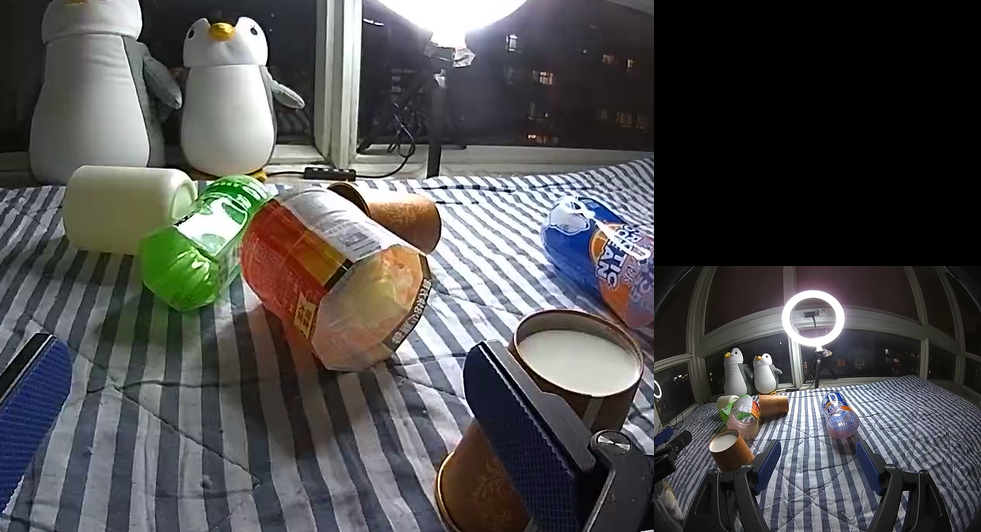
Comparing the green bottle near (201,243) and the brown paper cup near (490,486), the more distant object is the green bottle.
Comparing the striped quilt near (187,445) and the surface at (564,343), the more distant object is the striped quilt near (187,445).
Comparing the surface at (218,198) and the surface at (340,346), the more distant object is the surface at (218,198).
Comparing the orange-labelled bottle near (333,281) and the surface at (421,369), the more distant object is the surface at (421,369).
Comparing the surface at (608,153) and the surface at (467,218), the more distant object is the surface at (608,153).
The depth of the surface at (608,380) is 13.9 centimetres.
